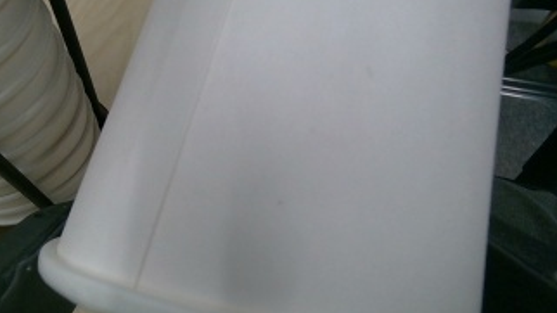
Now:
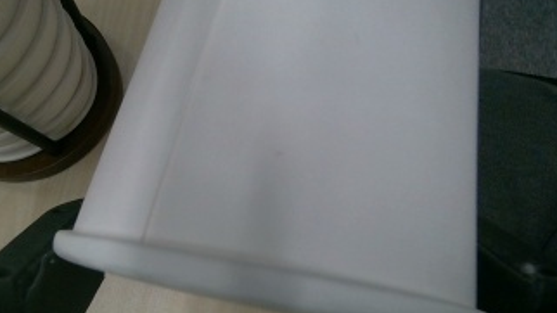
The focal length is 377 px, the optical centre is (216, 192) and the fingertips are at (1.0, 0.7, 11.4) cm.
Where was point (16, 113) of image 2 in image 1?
[28, 174]
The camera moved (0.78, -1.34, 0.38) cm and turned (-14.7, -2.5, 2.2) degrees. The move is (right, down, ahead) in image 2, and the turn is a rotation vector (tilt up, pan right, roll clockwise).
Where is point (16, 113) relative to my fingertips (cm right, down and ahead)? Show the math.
In image 1: (28, 174)
Lens distortion: small
With the camera's turn undone = (28, 174) rotated by (14.7, 2.5, -2.2) degrees = (38, 82)
Parallax in y = 82 - 113 = -31 px
Pixels from centre = 82 - 192 = -110 px
Depth = (focal length · move down - pixels from centre · move ahead) / parallax = (377 · (-1.34) - (-110) · 0.38) / (-31) = (-505.18 - (-41.8)) / (-31) = -463.38 / (-31) = 14.9 cm
Right of the camera = (x - centre x) · depth / focal length = (16 - 216) · 14.9 / 377 = -7.9 cm
Down from the camera = (y - centre y) · depth / focal length = (113 - 192) · 14.9 / 377 = -3.1 cm
From the fingertips = (right, down, depth) - fingertips = (-7.9, -3.1, 14.9) - (1.0, 0.7, 11.4) = (-8.9, -3.8, 3.5) cm
If I closed now, would that point be between the fingertips? no
